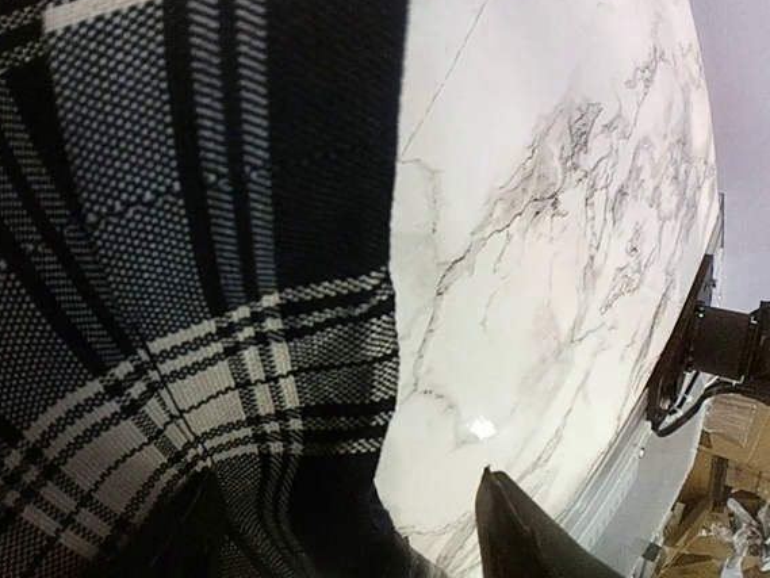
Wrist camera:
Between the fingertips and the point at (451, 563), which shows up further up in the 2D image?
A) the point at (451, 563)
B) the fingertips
B)
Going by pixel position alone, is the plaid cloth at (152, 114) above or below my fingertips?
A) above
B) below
A)
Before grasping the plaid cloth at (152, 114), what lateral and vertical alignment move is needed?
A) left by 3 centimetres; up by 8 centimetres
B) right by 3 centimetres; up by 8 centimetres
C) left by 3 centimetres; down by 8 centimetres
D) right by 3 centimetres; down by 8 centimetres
A)
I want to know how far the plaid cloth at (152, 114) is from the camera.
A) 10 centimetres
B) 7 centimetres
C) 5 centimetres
B)
